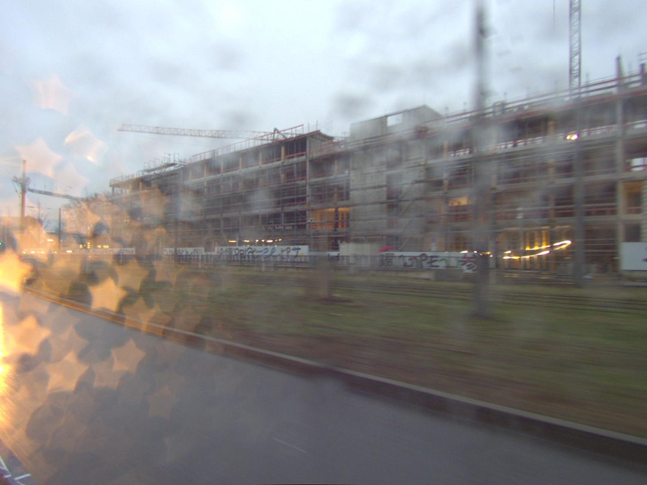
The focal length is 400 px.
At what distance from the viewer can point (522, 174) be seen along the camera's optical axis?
4708cm

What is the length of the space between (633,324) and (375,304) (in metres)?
6.07

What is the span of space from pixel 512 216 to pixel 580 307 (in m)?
38.8

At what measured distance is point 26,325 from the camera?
784 cm

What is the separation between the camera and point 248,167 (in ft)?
231

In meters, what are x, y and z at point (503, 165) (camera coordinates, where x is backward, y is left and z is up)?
(-46.46, -20.37, 8.54)

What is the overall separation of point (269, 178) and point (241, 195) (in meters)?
6.73

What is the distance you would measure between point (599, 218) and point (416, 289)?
29.1m

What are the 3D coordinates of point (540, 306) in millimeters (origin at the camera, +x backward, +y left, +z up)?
(-12143, -6386, -1845)

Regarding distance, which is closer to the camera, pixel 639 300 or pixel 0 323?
pixel 0 323

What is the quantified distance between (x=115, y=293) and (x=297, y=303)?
6511mm

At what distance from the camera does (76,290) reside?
13.8 meters

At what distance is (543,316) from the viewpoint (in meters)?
10.1

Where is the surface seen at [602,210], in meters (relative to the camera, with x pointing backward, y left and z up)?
(-44.95, -30.30, 3.37)

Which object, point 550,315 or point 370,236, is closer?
point 550,315

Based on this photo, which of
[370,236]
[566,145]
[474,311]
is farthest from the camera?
[370,236]

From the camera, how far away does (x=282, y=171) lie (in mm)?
62322

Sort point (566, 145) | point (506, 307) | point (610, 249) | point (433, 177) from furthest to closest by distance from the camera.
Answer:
point (433, 177)
point (566, 145)
point (610, 249)
point (506, 307)

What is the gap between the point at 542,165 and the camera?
130 feet

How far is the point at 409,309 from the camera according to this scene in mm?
10977

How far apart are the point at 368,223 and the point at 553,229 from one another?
21603 mm

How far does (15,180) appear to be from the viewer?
115 feet

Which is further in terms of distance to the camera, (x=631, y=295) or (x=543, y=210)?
(x=543, y=210)
